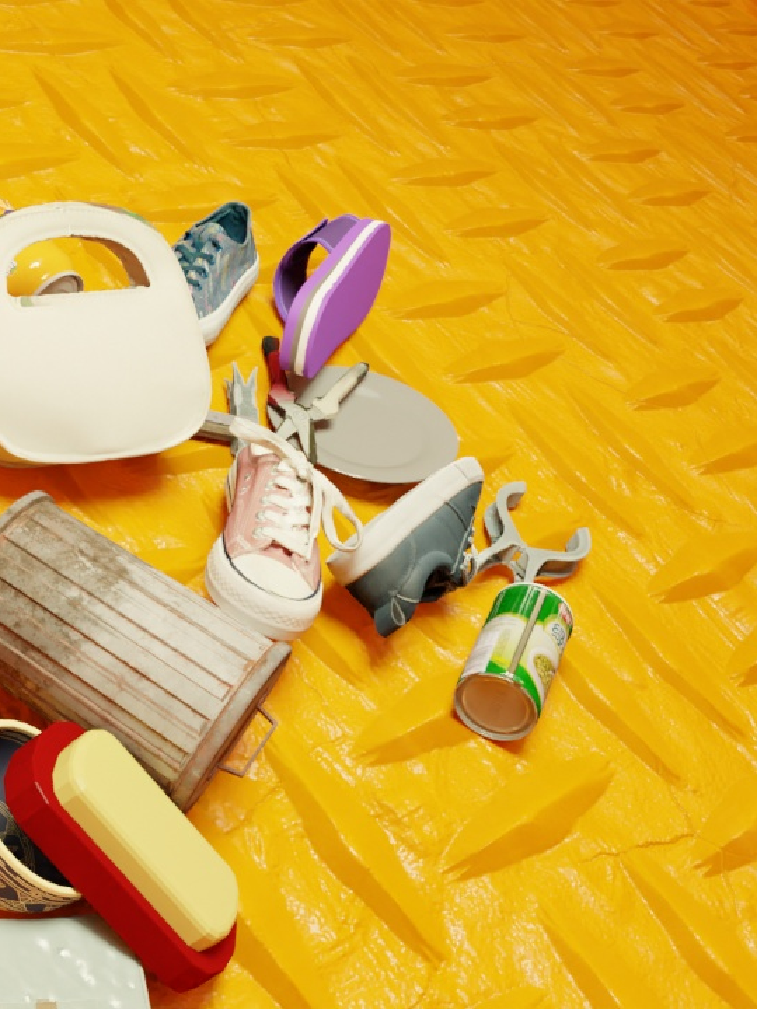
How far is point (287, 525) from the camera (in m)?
0.90
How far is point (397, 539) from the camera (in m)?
1.00
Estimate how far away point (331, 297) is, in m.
1.17
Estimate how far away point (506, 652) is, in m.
0.97
